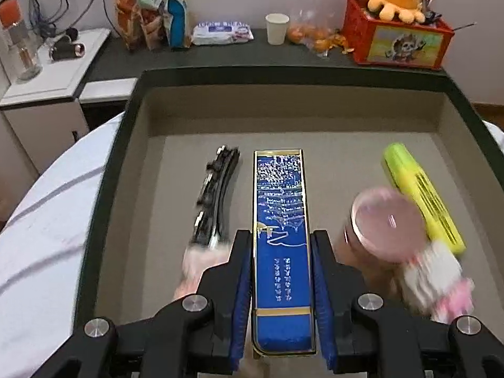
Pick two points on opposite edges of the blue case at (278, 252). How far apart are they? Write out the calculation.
True size ≈ 1.9 cm
Edges: (254, 253), (309, 251)
Size in pixels = √((309 - 254)² + (253 - 251)²) = 55 px
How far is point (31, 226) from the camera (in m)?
0.199
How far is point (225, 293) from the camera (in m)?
0.086
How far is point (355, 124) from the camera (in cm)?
29.3
